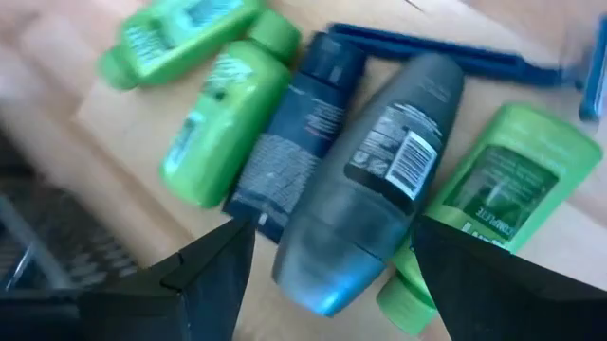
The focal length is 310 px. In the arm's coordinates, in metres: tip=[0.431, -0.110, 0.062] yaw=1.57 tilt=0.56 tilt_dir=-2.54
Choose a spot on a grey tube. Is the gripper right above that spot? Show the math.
Grey tube: at (379, 180)
Going straight down, the gripper lands at: (335, 227)
Error right in the picture ≈ 0.015 m
Error up in the picture ≈ 0.017 m
Picture right, in the arm's axes = (cos(yaw), sin(yaw)) = (cos(1.57), sin(1.57)) = (0.001, 1.000)
Picture up, in the arm's axes = (-sin(yaw), cos(yaw)) = (-1.000, 0.001)
Move = error right * picture right + error up * picture up = 0.015 * (0.001, 1.000) + 0.017 * (-1.000, 0.001) = (-0.017, 0.015) m
New position = tip + move = (0.431, -0.110) + (-0.017, 0.015) = (0.414, -0.095) m
Length of the move = sqrt((-0.017)^2 + 0.015^2) = 0.023 m
Lined up (within 0.02 m)? 0.023 >= 0.02, so no
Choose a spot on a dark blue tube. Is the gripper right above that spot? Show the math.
Dark blue tube: at (303, 123)
Going straight down, the gripper lands at: (335, 227)
Error right in the picture ≈ -0.019 m
Error up in the picture ≈ 0.044 m
Picture right, in the arm's axes = (cos(yaw), sin(yaw)) = (cos(1.57), sin(1.57)) = (0.001, 1.000)
Picture up, in the arm's axes = (-sin(yaw), cos(yaw)) = (-1.000, 0.001)
Move = error right * picture right + error up * picture up = -0.019 * (0.001, 1.000) + 0.044 * (-1.000, 0.001) = (-0.044, -0.019) m
New position = tip + move = (0.431, -0.110) + (-0.044, -0.019) = (0.387, -0.129) m
Length of the move = sqrt((-0.044)^2 + (-0.019)^2) = 0.048 m
Lined up (within 0.02 m)? 0.048 >= 0.02, so no
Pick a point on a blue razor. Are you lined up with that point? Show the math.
Blue razor: at (467, 61)
Going straight down, the gripper lands at: (335, 227)
Error right in the picture ≈ 0.051 m
Error up in the picture ≈ 0.070 m
Picture right, in the arm's axes = (cos(yaw), sin(yaw)) = (cos(1.57), sin(1.57)) = (0.001, 1.000)
Picture up, in the arm's axes = (-sin(yaw), cos(yaw)) = (-1.000, 0.001)
Move = error right * picture right + error up * picture up = 0.051 * (0.001, 1.000) + 0.070 * (-1.000, 0.001) = (-0.070, 0.051) m
New position = tip + move = (0.431, -0.110) + (-0.070, 0.051) = (0.361, -0.059) m
Length of the move = sqrt((-0.070)^2 + 0.051^2) = 0.087 m
Lined up (within 0.02 m)? 0.087 >= 0.02, so no
